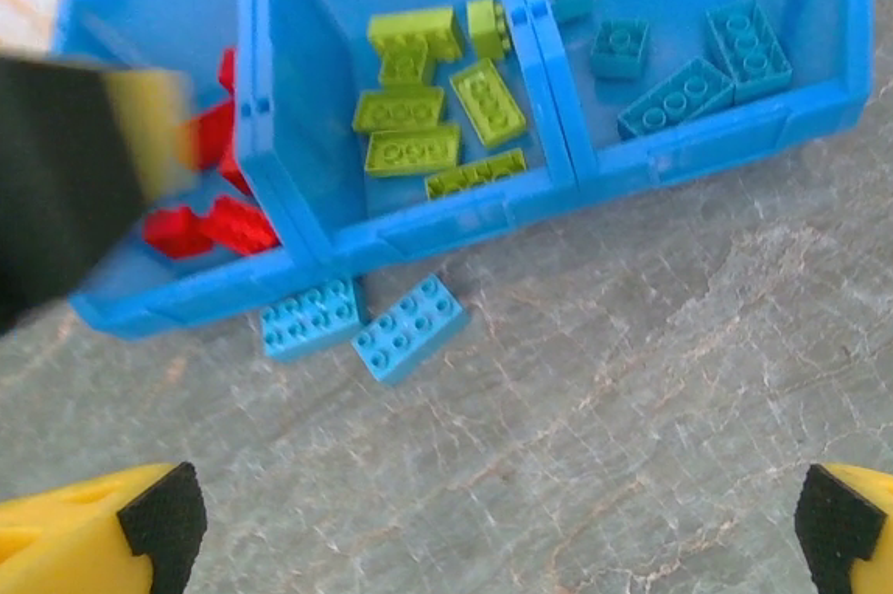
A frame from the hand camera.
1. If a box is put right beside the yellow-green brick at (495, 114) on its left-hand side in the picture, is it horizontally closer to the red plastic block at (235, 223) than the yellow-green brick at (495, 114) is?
Yes.
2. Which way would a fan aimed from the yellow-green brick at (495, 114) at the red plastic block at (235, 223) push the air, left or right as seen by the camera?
Left.
